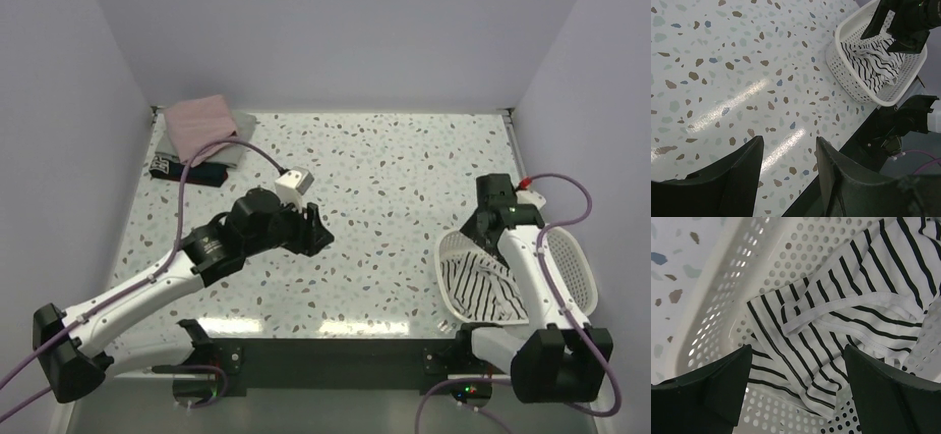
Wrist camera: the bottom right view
Q1. How far does the basket @ x=718, y=330 sit to either side of the jaws? Answer in a sentence.
A1. That's 9.2 cm left.

